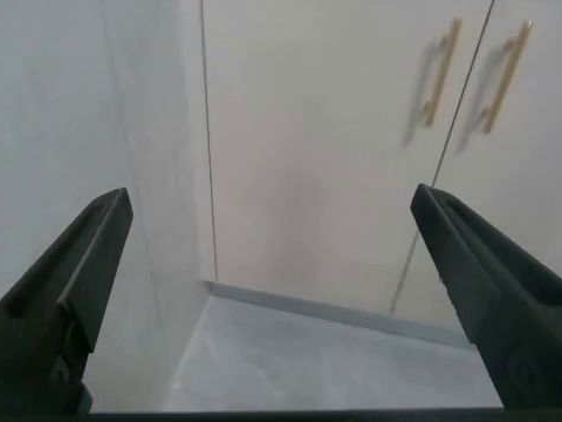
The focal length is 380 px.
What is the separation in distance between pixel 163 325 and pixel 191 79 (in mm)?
453

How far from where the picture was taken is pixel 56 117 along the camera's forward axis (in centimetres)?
36.6

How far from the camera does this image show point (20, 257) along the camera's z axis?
1.120 feet

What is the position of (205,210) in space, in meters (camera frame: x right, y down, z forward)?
(-0.162, 0.000, 0.788)

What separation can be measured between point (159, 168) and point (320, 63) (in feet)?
0.988

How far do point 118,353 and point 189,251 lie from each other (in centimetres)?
27.4

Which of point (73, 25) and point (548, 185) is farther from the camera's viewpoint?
point (548, 185)

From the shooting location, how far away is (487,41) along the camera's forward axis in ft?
1.795

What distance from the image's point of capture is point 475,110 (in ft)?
1.968

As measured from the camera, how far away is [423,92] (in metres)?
0.595

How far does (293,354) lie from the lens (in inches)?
35.16

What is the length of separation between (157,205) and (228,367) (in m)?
0.445

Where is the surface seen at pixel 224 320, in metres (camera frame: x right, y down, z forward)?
(-0.147, 0.279, 0.946)

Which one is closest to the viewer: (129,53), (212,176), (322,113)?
(129,53)

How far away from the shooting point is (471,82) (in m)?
0.580

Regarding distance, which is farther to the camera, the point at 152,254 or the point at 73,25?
the point at 152,254

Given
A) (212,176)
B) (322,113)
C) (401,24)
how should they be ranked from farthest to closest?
(212,176) > (322,113) > (401,24)

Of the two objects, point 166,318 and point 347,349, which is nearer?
point 166,318

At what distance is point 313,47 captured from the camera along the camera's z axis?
58.5cm

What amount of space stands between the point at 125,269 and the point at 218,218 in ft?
0.931

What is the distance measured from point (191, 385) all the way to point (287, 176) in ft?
1.630

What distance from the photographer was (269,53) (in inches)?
23.63

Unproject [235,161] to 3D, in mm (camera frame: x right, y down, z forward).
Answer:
(-88, -93, 713)
